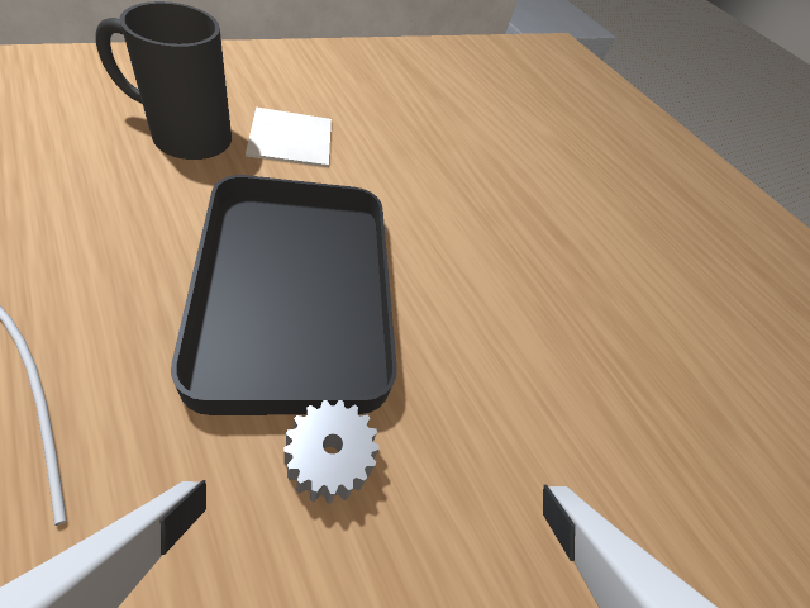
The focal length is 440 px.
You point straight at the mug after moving 16.2 cm to the left and 21.8 cm up.
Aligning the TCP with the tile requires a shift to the left.
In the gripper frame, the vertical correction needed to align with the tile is 20.7 cm up.
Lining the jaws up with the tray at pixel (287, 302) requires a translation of 7.7 cm to the left and 5.2 cm up.
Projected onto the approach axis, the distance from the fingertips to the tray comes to 18.8 cm.
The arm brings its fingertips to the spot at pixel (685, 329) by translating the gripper 25.5 cm to the right, 2.5 cm up and 26.6 cm forward.
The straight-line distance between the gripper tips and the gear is 12.7 cm.
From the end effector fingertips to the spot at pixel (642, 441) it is 26.2 cm.
